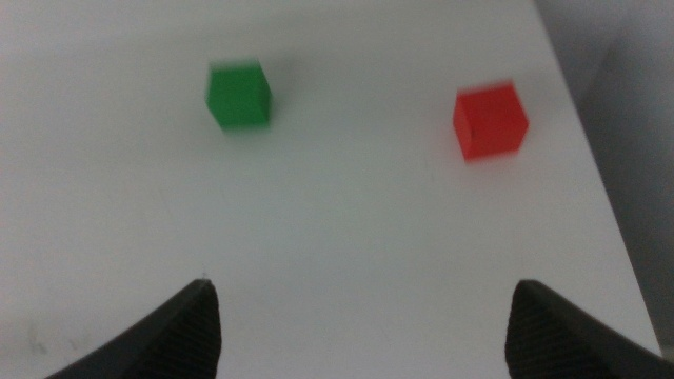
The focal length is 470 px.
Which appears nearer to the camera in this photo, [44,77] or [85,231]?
[85,231]

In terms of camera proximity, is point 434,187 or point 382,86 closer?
point 434,187

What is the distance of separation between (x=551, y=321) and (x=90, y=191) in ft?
1.68

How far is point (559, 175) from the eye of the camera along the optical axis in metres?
0.45

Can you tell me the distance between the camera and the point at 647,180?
65.1 cm

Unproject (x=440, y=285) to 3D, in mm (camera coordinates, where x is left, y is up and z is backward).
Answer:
(-96, -81, -411)

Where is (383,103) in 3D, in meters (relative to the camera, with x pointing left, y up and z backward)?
(-0.058, 0.095, -0.515)

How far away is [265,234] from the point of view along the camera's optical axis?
1.501 ft

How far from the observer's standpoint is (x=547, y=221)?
426 millimetres

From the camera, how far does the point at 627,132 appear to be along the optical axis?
67.2cm

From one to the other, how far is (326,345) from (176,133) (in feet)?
0.95

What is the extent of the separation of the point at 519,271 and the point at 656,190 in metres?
0.36

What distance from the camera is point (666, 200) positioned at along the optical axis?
620 millimetres

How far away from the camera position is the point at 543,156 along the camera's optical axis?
45.8 cm

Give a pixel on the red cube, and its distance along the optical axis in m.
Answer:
[490, 120], 0.428 m

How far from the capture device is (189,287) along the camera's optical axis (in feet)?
0.36

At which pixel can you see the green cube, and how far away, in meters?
[239,95], 0.484 meters

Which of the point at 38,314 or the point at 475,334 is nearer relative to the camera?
the point at 475,334

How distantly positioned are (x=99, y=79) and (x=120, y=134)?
0.325ft
